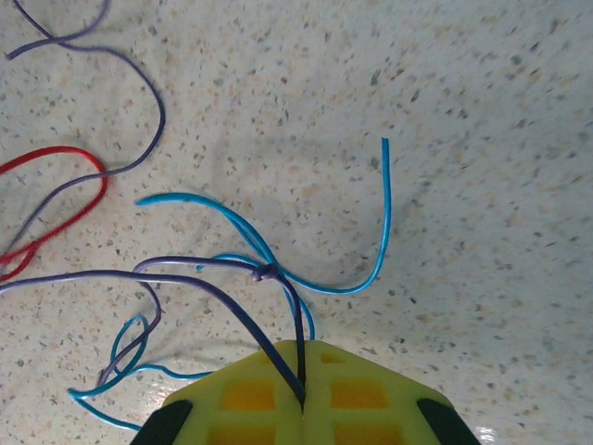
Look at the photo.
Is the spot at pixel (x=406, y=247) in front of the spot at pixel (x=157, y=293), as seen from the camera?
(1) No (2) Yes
2
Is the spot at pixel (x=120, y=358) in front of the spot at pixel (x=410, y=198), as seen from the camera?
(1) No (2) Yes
1
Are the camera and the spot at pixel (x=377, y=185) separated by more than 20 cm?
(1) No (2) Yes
1
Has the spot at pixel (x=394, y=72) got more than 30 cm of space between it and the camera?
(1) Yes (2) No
2
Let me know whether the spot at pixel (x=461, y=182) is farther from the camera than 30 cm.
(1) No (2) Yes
1
